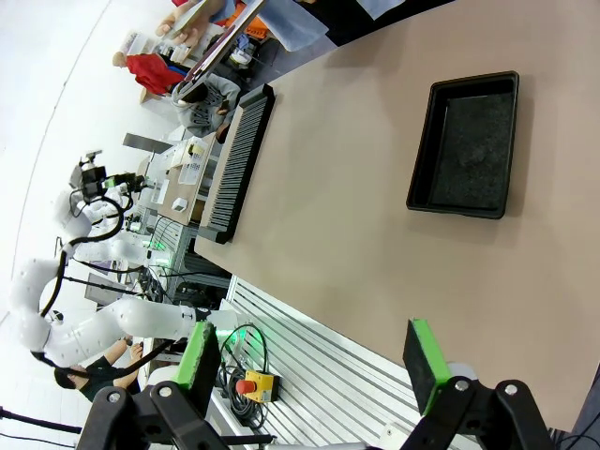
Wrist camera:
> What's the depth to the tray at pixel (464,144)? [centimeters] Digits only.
38.7
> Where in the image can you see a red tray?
No red tray visible.
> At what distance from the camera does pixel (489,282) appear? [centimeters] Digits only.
33.4
